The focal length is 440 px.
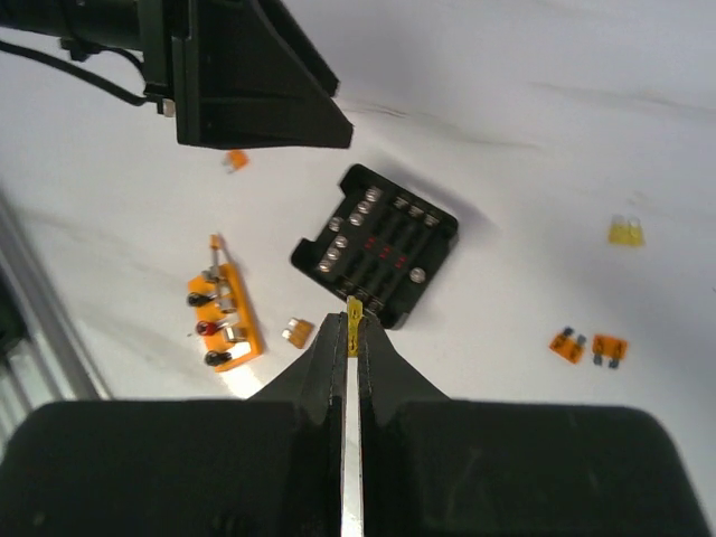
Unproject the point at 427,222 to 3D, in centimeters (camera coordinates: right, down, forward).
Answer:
(4.4, -3.3, 29.3)

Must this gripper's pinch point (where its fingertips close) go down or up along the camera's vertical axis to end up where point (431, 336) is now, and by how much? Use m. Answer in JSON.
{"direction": "down", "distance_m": 0.027}

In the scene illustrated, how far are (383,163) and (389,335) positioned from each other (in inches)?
5.10

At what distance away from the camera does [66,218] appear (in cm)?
40.7

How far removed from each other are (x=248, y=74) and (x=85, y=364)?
30.6 centimetres

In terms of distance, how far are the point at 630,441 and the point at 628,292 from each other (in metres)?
0.29

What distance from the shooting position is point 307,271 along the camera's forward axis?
30.4cm

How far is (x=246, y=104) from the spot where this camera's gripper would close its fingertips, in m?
0.12

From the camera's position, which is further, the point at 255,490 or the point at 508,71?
the point at 508,71

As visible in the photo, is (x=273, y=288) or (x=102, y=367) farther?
(x=102, y=367)

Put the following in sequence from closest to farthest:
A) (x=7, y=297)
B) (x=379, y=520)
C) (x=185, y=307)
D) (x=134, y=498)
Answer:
(x=134, y=498)
(x=379, y=520)
(x=185, y=307)
(x=7, y=297)

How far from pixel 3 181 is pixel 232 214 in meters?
0.27

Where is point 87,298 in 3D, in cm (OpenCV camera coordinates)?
(-24.1, 2.4, 38.4)

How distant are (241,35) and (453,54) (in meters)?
0.21

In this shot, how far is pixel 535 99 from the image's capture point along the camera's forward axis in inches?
12.43

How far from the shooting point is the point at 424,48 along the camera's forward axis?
1.132ft

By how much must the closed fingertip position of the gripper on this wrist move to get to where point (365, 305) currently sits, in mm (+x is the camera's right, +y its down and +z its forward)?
(8, 5, 150)

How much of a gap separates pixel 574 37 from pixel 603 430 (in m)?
0.36

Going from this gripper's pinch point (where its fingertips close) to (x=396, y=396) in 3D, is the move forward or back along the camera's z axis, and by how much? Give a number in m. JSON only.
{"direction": "back", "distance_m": 0.070}

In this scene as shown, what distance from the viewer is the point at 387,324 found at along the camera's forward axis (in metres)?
0.29

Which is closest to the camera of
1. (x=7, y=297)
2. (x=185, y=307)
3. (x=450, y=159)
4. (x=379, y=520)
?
(x=379, y=520)

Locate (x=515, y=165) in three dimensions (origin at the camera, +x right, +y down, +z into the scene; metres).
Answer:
(0.109, -0.075, 0.311)

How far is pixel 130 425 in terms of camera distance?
1.27 inches

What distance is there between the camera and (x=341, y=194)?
13.34 inches

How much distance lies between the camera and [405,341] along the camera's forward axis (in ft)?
1.01

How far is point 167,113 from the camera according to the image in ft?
0.67

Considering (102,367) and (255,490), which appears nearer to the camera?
(255,490)
